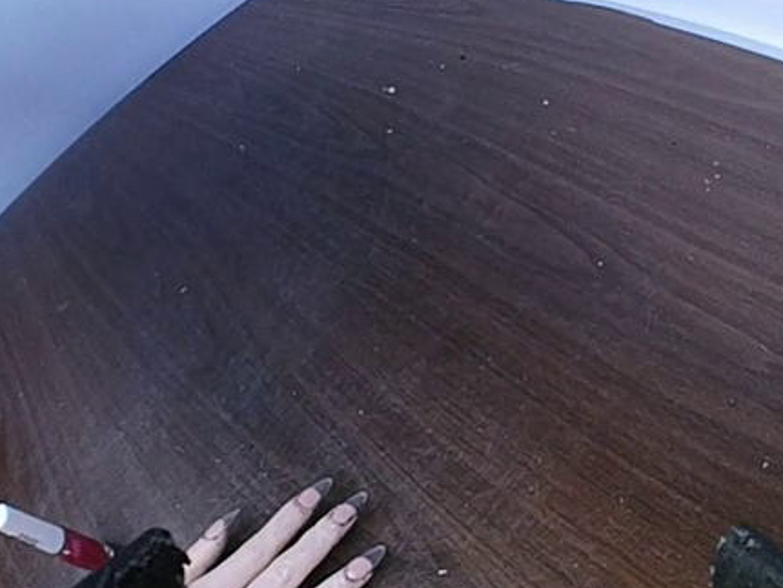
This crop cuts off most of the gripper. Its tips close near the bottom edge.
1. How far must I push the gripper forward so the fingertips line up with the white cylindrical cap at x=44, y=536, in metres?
0.114 metres
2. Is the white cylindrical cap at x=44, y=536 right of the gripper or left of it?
left
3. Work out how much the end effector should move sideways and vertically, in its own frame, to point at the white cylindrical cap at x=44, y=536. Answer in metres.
left: 0.217 metres, then down: 0.163 metres
